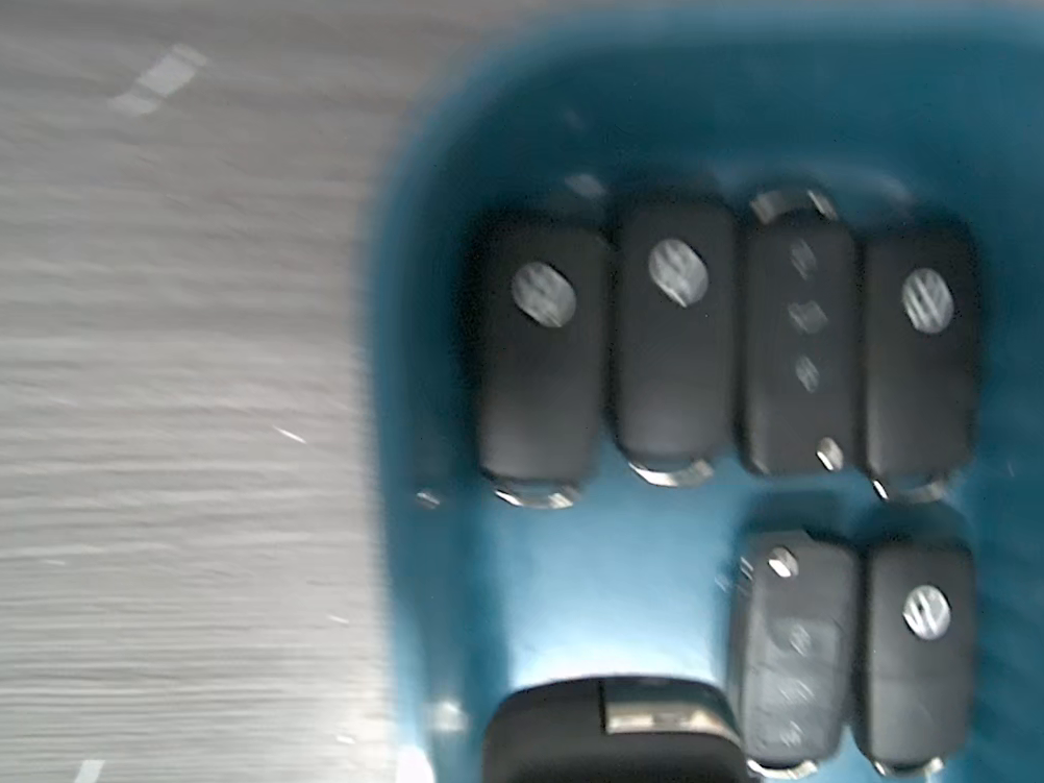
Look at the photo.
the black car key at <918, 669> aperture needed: 0.03 m.
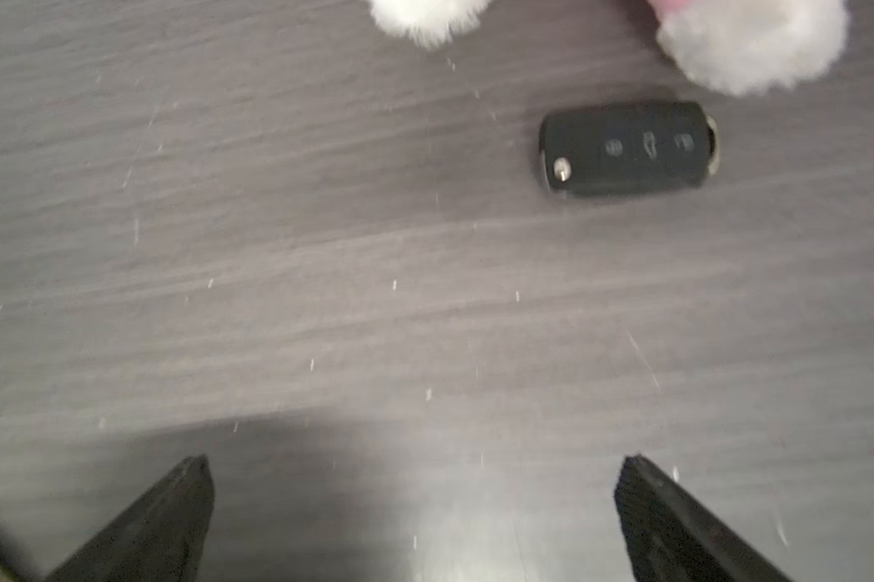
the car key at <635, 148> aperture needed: 0.03 m.
